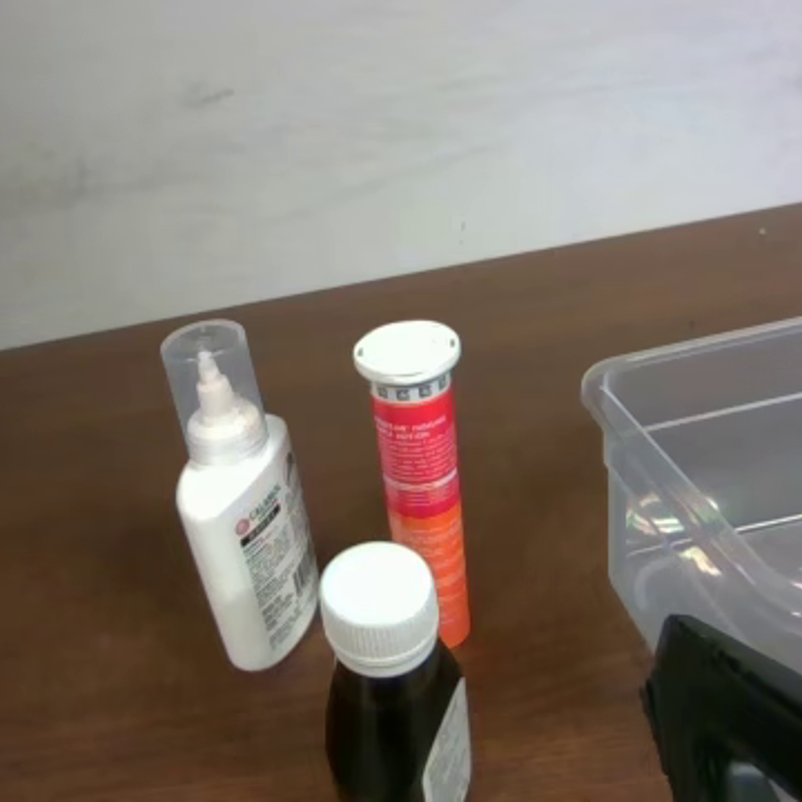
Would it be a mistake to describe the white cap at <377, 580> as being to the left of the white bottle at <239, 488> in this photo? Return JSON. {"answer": "yes"}
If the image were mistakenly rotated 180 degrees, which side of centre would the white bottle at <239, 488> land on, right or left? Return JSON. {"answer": "right"}
